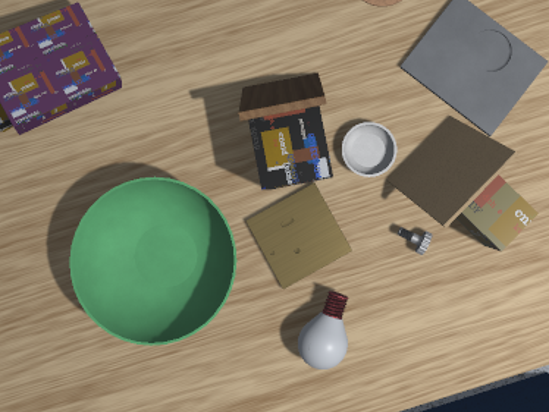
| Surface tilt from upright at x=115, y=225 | 45 degrees |
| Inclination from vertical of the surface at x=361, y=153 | 89 degrees |
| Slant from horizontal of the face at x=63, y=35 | 18 degrees |
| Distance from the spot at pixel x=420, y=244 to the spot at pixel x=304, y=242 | 5.5 inches |
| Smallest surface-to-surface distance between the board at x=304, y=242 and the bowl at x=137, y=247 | 1.3 inches |
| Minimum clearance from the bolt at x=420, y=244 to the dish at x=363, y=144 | 2.7 inches |
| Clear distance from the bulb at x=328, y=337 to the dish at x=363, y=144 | 5.6 inches |
